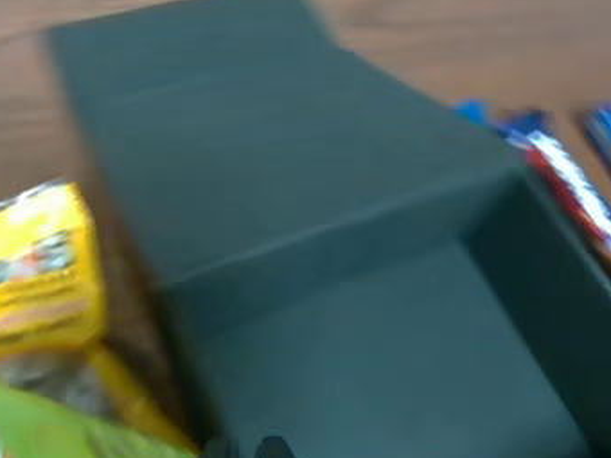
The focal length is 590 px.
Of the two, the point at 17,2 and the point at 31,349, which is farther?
the point at 17,2

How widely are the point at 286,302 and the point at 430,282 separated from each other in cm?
9.2

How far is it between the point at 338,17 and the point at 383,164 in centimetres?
19.9

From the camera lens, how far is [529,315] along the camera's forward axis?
13.54 inches

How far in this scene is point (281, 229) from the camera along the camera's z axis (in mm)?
266

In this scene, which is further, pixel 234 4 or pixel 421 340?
pixel 234 4

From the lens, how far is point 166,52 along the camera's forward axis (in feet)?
1.32

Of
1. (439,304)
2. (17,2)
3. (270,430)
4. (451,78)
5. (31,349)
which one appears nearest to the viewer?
(31,349)

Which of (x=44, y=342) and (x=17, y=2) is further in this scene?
(x=17, y=2)

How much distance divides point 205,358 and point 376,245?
4.25 inches

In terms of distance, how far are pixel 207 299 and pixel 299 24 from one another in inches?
10.33

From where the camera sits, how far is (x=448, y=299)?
0.35 m

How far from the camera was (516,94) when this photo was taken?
456 millimetres

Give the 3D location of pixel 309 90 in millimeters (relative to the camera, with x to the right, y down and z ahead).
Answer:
(2, -87, 378)

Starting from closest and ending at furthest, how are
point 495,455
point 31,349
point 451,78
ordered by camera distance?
1. point 31,349
2. point 495,455
3. point 451,78

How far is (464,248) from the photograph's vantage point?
0.37m

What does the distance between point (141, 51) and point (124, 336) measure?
205mm

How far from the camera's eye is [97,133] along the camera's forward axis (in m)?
0.34

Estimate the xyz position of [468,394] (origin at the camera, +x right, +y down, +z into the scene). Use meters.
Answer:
(0.089, 0.092, 0.329)

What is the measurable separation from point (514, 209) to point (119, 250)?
220 millimetres

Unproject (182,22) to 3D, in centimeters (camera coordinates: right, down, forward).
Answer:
(-8.9, -14.8, 42.0)

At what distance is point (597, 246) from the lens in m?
0.38

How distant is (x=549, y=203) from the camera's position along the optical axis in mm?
314
